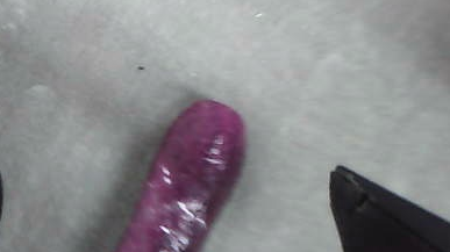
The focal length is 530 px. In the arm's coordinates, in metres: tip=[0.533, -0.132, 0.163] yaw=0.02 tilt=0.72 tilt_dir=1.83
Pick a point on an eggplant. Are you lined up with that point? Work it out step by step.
Eggplant: at (171, 242)
Where the gripper would land if lowered vertically: (227, 224)
Error right in the image ≈ -0.022 m
Error up in the image ≈ -0.010 m
Image right, in the arm's axes = (cos(yaw), sin(yaw)) = (cos(0.02), sin(0.02)) = (1.000, 0.020)
Image up, in the arm's axes = (-sin(yaw), cos(yaw)) = (-0.020, 1.000)
Move = error right × image right + error up × image up = -0.022 × (1.000, 0.020) + (-0.010) × (-0.020, 1.000) = (-0.022, -0.010) m
New position = tip + move = (0.533, -0.132) + (-0.022, -0.010) = (0.511, -0.142) m
Length of the move = √((-0.022)² + (-0.010)²) = 0.024 m
Lined up (within 0.02 m)? 0.024 ≥ 0.02, so no
